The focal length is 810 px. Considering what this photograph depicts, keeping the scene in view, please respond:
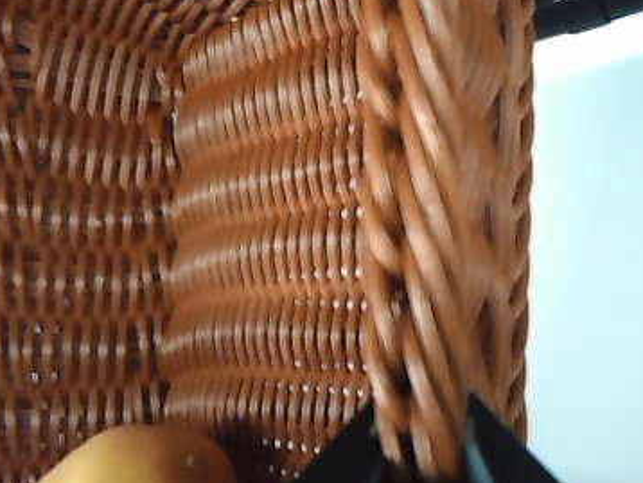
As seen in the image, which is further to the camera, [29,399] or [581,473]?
[581,473]

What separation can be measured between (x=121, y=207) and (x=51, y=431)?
72mm

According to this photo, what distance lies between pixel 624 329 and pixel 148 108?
0.718 ft

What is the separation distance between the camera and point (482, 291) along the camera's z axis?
0.123m

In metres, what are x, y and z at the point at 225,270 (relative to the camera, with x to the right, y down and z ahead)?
(-0.028, 0.009, 0.245)

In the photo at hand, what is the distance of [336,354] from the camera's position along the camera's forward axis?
20.5cm

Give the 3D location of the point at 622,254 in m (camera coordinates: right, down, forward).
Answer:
(0.140, 0.006, 0.364)

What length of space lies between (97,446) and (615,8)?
1.146ft

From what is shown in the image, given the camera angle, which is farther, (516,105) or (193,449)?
(193,449)

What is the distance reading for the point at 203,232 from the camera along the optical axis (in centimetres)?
25.7

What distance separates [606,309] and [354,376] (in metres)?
0.197

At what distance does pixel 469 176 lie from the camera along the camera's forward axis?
117 millimetres

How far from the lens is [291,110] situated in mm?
229

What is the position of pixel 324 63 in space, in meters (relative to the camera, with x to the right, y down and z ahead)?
(0.001, -0.048, 0.221)

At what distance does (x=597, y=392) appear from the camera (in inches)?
13.42

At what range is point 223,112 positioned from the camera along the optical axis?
254 millimetres

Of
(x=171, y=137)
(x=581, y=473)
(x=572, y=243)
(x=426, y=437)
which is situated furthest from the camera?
(x=572, y=243)

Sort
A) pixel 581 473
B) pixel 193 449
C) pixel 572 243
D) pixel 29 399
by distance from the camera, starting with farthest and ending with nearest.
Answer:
pixel 572 243 > pixel 581 473 > pixel 29 399 > pixel 193 449

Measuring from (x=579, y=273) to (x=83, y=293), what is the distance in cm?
22.6

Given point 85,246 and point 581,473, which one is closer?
point 85,246

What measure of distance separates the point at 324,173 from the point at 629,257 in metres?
0.204

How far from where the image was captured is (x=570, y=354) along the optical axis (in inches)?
14.13

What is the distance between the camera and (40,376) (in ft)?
0.838
